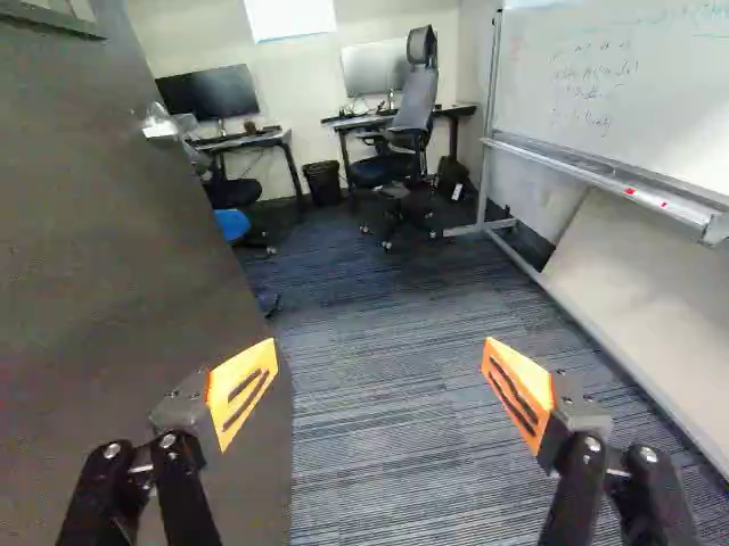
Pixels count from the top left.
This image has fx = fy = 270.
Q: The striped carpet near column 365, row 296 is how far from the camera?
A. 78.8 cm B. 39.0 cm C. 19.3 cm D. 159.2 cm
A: D.
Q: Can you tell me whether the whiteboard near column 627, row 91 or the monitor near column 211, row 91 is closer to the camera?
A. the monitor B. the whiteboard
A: B.
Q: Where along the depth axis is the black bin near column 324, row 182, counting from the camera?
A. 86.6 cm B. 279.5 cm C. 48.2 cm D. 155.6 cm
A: B.
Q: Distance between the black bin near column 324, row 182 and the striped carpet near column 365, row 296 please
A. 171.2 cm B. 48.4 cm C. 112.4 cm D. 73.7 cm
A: A.
